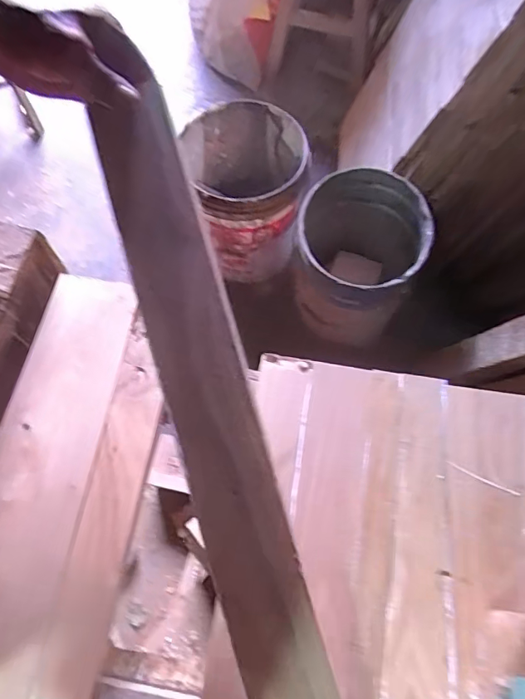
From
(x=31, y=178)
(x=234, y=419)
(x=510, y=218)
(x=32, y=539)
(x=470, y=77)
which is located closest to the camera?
(x=234, y=419)

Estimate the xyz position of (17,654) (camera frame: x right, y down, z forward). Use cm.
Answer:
(-22.1, 27.5, 42.6)

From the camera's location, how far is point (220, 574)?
37.5 centimetres

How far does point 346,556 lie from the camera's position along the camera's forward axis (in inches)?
18.17

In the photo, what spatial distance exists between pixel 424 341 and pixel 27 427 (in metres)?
1.141

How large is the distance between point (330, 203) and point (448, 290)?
1.311 ft

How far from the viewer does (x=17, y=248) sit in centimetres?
54.7

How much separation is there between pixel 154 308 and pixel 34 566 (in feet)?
0.915

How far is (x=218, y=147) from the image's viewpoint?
1297mm

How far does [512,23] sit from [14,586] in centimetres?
102.3

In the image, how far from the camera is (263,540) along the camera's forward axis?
376mm

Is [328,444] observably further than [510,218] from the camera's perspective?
No

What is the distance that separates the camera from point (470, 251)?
1192mm

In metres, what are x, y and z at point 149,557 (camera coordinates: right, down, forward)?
(-0.265, 0.491, 1.117)

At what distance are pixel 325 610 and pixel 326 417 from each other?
0.610 ft

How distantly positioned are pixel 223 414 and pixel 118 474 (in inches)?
6.76

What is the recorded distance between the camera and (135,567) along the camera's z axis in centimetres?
111.1

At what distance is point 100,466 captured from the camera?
49.2 centimetres

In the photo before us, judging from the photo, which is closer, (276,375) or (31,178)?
(276,375)

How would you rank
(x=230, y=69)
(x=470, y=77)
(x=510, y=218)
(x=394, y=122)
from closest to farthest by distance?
(x=470, y=77) < (x=510, y=218) < (x=394, y=122) < (x=230, y=69)

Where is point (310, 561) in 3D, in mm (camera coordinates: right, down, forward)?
(46, 206, 459)

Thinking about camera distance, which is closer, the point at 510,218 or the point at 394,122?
the point at 510,218

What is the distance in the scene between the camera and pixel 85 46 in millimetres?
382
